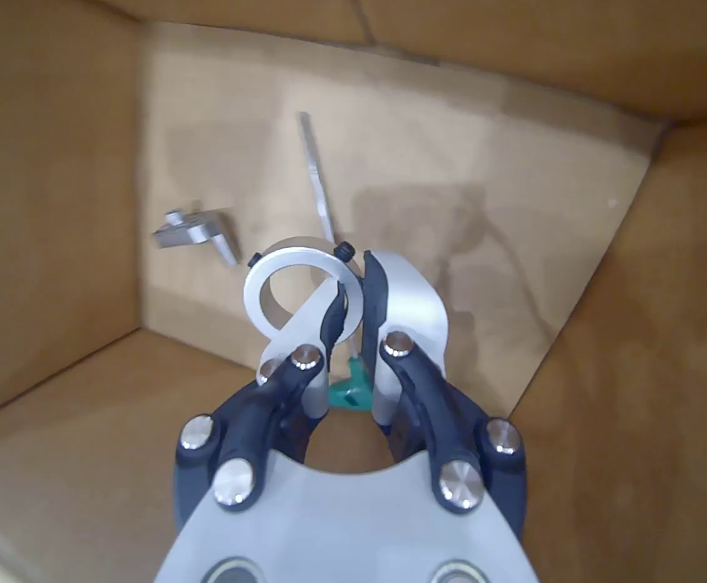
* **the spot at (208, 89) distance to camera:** 166 mm.
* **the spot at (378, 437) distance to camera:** 208 mm.
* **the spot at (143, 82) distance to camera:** 172 mm.
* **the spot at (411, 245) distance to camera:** 172 mm.
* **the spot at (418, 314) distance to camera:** 89 mm.
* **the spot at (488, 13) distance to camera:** 86 mm.
